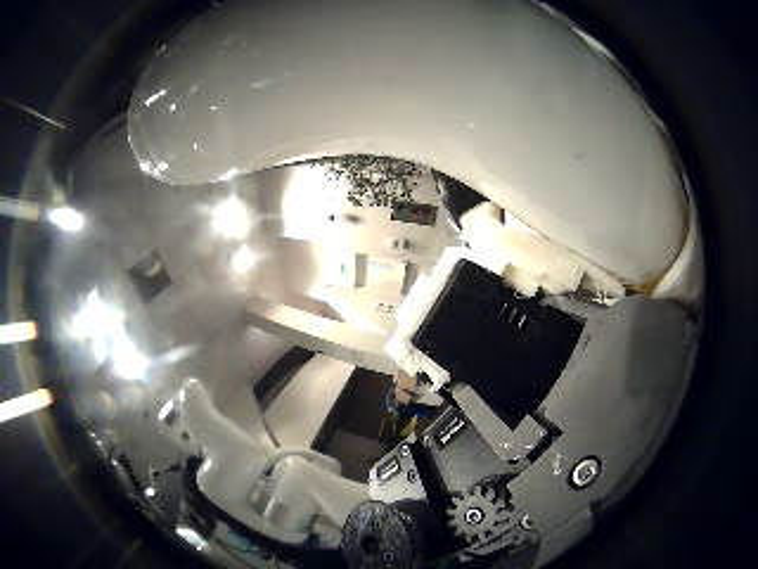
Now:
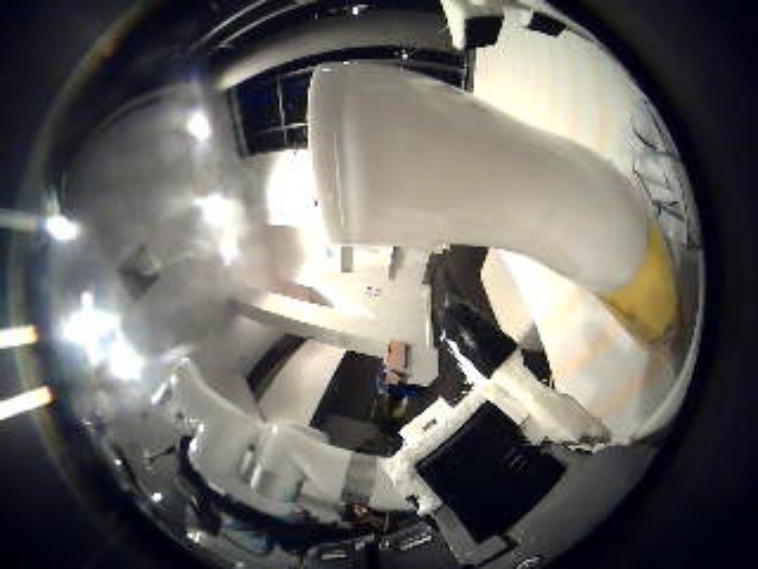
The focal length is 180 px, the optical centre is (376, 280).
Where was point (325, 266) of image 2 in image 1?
[338, 281]
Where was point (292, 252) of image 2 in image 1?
[306, 266]
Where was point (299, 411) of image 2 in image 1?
[305, 428]
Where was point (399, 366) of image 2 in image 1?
[410, 385]
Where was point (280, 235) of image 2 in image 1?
[295, 249]
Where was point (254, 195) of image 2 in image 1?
[270, 206]
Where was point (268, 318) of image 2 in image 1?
[279, 330]
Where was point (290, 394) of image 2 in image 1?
[295, 411]
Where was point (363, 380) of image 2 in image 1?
[372, 399]
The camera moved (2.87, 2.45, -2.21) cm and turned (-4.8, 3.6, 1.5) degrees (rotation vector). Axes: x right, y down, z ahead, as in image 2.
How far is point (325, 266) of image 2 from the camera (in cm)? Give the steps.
Same point in image 1: (338, 281)
Lens distortion: small
Corrected for the turn = (338, 281) rotated by (4.8, -3.6, -1.5) degrees = (326, 267)
Parallax in x = 326 − 325 = 1 px, too small to triangulate
Estimated depth ≈ 373.0 cm
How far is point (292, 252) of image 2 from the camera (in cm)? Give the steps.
Same point in image 1: (306, 266)
Lens distortion: small
Corrected for the turn = (306, 266) rotated by (4.8, -3.6, -1.5) degrees = (291, 252)
Parallax in x = 291 − 292 = -1 px, too small to triangulate
Estimated depth ≈ 375.7 cm
